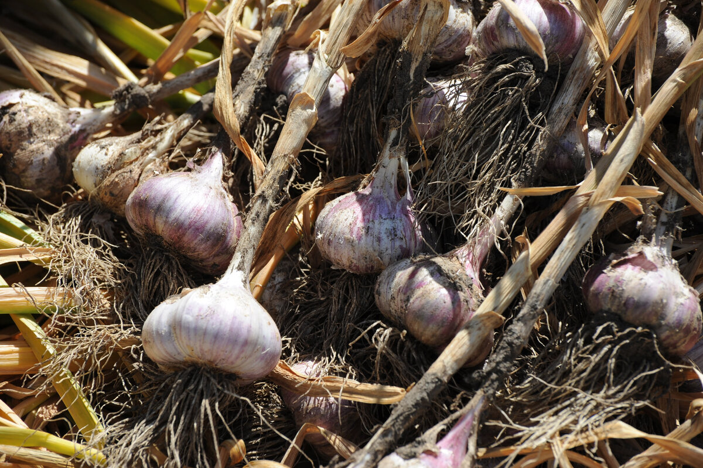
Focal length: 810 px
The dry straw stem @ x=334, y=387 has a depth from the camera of 32.2 centimeters.
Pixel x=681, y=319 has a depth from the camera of 29.5 centimeters.
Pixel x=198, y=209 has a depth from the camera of 34.4 centimeters.
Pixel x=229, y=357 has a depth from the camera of 30.6 centimeters.
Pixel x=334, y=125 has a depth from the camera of 39.3 centimeters.
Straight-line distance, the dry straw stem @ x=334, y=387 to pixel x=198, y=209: 9.5 centimeters.
